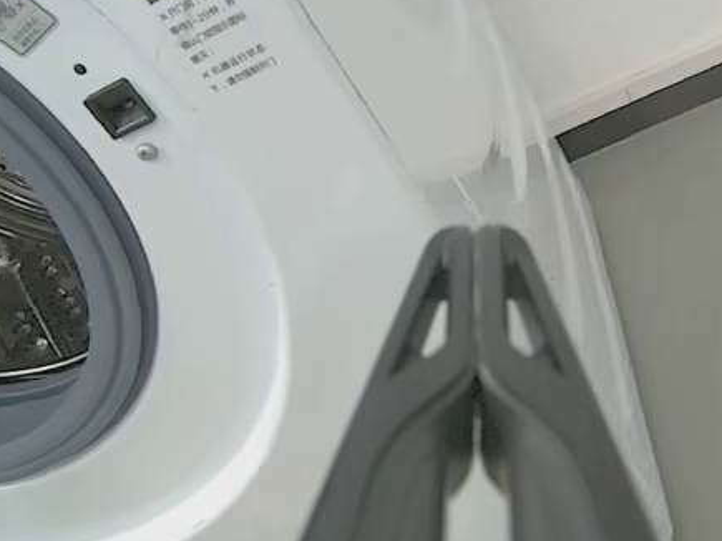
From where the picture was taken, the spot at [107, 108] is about 14 in away.
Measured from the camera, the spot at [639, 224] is 34 in away.
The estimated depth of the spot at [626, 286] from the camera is 32 in.
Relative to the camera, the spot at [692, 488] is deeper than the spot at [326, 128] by 11 in.
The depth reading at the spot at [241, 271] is 16 in.
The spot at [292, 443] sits 18 in from the camera.
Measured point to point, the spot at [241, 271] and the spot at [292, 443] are 4 in apart.
